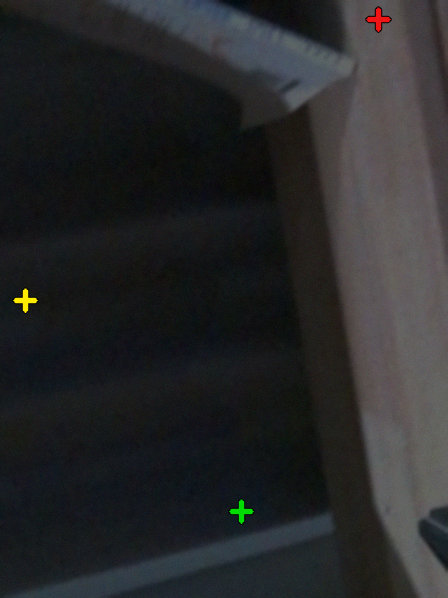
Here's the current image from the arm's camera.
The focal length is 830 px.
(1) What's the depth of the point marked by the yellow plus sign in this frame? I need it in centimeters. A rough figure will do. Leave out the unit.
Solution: 73
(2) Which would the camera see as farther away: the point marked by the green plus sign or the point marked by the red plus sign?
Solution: point marked by the green plus sign
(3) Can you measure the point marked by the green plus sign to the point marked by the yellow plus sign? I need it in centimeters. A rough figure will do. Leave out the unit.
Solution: 27
